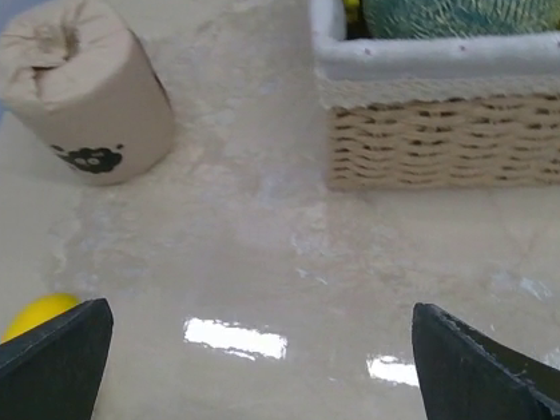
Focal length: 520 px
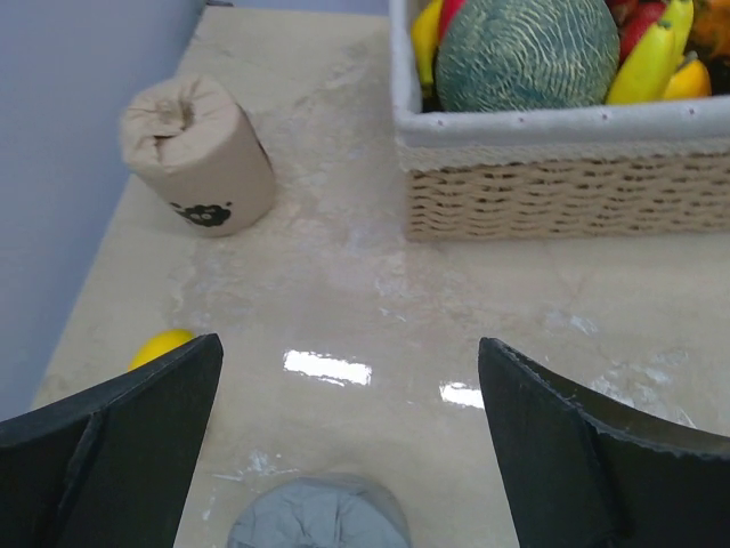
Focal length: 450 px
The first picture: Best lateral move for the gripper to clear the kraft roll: right.
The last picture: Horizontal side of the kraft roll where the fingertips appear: right
